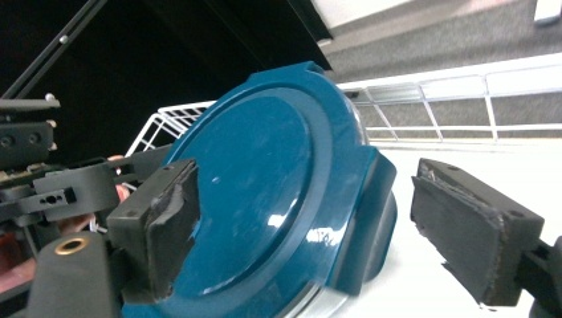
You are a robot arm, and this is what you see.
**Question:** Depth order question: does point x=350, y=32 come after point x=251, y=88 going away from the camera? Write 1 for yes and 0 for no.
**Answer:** 1

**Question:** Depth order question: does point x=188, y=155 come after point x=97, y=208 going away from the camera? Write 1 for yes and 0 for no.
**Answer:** 1

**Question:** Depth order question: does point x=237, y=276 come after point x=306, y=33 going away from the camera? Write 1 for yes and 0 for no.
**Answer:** 0

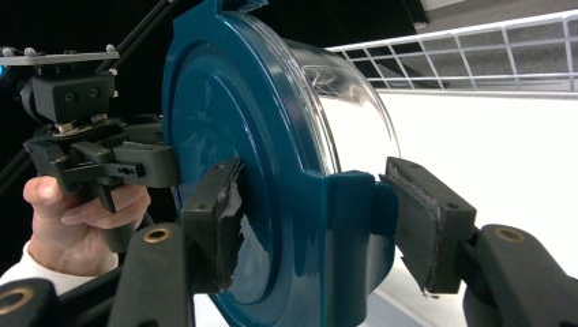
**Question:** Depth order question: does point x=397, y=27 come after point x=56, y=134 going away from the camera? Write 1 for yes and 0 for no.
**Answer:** 1

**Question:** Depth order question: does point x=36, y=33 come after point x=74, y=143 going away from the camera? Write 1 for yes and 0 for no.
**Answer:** 1

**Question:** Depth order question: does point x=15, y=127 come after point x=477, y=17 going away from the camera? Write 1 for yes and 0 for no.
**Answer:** 0

